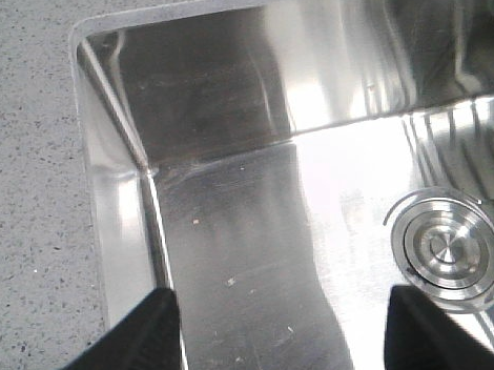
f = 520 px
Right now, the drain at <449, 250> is 44 cm from the gripper tips.
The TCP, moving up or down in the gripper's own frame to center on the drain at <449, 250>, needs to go 17 cm down.
